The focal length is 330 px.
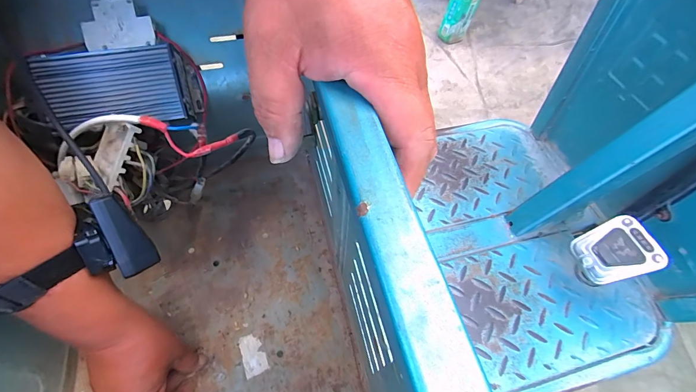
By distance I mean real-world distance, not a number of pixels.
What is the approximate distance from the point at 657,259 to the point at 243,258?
0.50m

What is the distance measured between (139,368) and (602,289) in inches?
22.49

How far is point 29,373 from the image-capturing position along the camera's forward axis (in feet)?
1.06

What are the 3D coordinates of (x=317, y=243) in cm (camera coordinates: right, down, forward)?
(-4.4, 7.1, 48.4)

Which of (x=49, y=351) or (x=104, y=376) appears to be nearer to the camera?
(x=104, y=376)

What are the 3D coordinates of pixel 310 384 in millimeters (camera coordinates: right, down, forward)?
(-44, 223, 388)

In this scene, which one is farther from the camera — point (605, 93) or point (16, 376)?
point (605, 93)

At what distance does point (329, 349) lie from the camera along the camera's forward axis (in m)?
0.41

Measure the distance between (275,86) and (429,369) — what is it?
12.8 centimetres

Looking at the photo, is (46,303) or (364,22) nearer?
(364,22)

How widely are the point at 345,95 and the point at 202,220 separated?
0.42 m

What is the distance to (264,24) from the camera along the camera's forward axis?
5.45 inches

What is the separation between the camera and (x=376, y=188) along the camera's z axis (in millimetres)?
119

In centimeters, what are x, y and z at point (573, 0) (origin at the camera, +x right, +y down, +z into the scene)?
(97.9, -84.8, 142.7)

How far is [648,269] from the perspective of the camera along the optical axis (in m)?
0.37

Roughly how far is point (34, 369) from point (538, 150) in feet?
2.46

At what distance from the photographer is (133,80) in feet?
1.26

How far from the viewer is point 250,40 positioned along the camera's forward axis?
0.14 metres

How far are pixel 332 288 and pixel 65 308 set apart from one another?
0.920ft

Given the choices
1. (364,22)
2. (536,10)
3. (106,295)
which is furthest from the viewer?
(536,10)

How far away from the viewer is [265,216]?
1.657ft

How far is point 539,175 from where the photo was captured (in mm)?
560

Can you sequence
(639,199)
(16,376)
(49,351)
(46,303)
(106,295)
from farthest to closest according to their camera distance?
1. (639,199)
2. (49,351)
3. (16,376)
4. (106,295)
5. (46,303)
